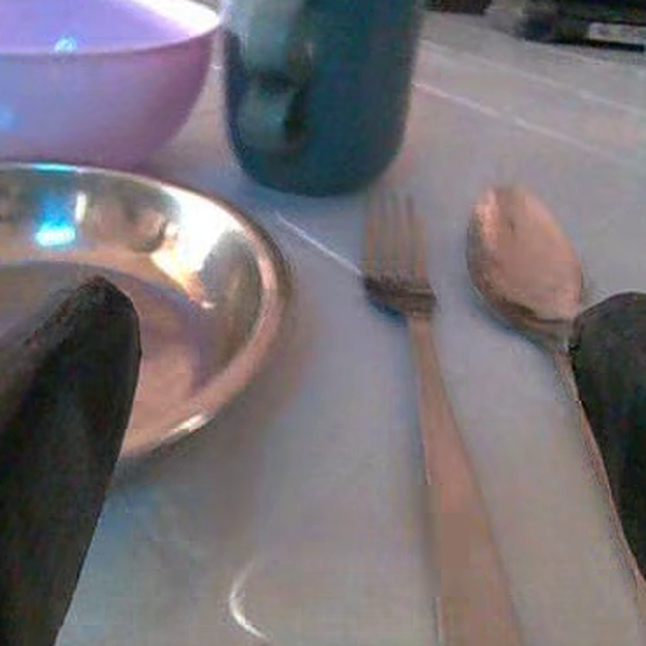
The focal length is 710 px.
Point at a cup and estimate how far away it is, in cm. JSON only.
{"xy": [323, 16], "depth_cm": 24.1}
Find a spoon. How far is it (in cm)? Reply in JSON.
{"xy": [524, 266], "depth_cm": 23.5}
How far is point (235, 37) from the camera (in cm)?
25.5
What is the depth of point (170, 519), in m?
0.149
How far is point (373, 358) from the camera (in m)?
0.208
